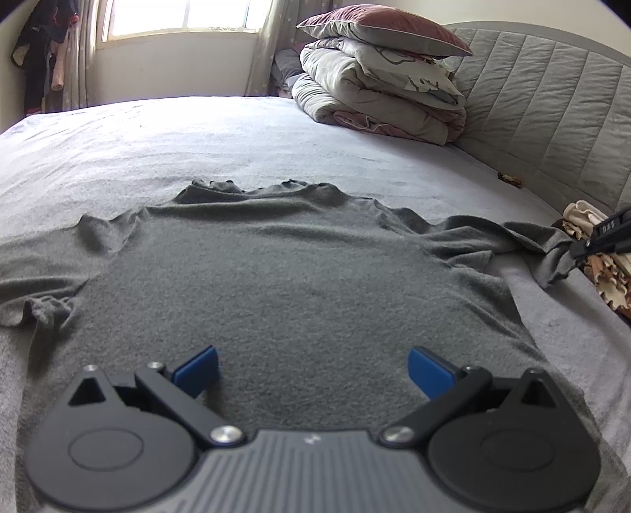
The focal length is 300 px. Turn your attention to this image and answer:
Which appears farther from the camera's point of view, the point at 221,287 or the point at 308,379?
the point at 221,287

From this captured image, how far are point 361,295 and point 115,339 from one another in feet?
0.571

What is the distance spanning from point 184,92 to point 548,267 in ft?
8.370

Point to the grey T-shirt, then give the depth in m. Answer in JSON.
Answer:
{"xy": [284, 284], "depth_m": 0.215}

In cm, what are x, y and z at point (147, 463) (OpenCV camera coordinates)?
(-3.4, 4.1, 4.1)

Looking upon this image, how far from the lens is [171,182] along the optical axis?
1.121 ft

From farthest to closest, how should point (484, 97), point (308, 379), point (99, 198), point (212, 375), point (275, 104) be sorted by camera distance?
point (275, 104) → point (484, 97) → point (99, 198) → point (308, 379) → point (212, 375)

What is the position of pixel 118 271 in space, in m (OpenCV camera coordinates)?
(-0.150, 0.009, 0.189)

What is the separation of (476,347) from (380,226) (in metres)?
0.173

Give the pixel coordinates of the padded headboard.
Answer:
(553, 98)

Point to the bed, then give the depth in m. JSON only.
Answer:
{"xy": [196, 149], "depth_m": 0.472}

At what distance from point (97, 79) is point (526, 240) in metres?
2.788

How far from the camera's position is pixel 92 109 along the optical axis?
963mm

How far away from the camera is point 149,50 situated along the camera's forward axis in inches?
64.73

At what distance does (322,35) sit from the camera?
3.070 feet

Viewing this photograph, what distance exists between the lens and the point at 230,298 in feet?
0.635

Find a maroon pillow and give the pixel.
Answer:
[378,27]

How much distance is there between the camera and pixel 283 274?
0.225 meters

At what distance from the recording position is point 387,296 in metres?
0.222

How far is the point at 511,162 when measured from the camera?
0.784 metres

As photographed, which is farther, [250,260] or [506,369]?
[250,260]
